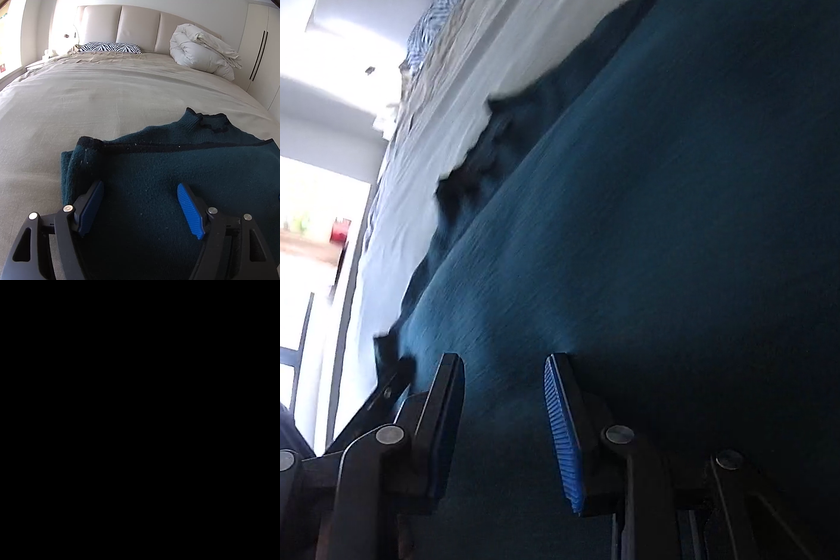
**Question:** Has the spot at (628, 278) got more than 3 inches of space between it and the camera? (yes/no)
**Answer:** Yes

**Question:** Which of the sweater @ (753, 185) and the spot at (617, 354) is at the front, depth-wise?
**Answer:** sweater @ (753, 185)

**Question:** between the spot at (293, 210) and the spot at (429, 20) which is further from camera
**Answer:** spot at (293, 210)

